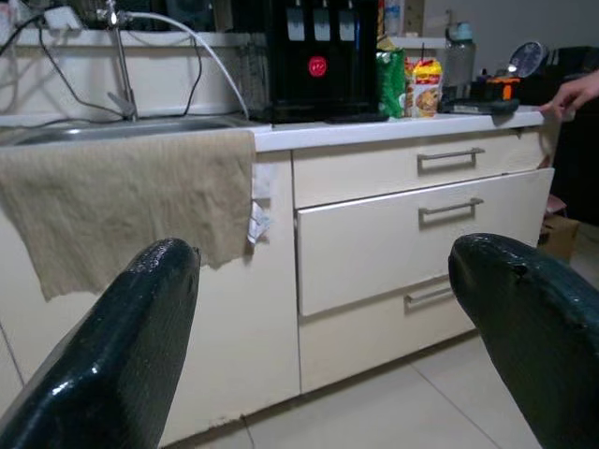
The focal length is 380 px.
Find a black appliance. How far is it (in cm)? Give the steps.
Pixel: (309, 60)
Edges: (241, 61), (375, 61)
Size in the image = 375 − 241 = 134 px
Physical size ≈ 34.6 cm
Distance from the camera = focal length × physical size ÷ size in the image = 380 × 34.6 ÷ 134 = 98.1 cm
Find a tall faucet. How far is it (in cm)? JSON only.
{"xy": [127, 105], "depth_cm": 102.9}
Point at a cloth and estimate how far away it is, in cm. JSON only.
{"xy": [86, 203], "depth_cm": 62.2}
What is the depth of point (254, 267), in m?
0.81
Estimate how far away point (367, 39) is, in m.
0.90
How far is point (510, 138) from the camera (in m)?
0.97
